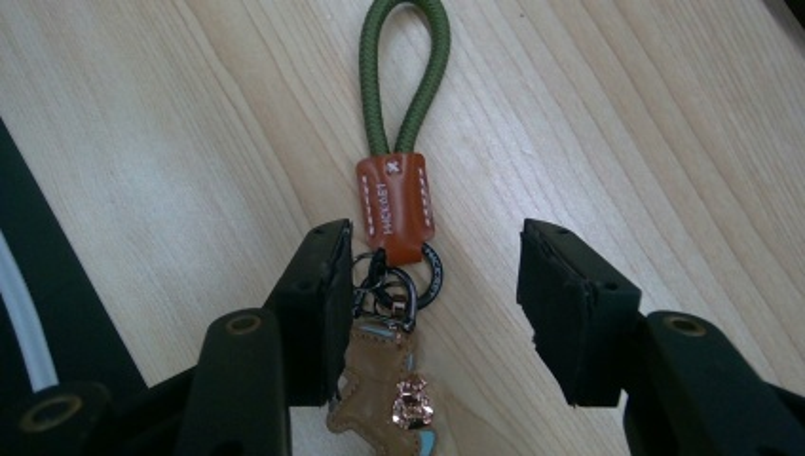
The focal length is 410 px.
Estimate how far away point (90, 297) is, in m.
0.163
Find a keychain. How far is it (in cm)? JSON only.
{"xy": [380, 407], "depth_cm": 15.5}
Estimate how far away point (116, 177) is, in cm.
16.4
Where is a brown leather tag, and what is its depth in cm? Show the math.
Pixel: (392, 175)
Opposite edges: (388, 154), (404, 263)
Size in pixels = √((404 − 388)² + (263 − 154)²) = 110 px
Real size ≈ 3.9 cm
Depth = focal length × real size / size in pixels = 410 × 3.9 / 110 = 14.5 cm
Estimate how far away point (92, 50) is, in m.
0.165
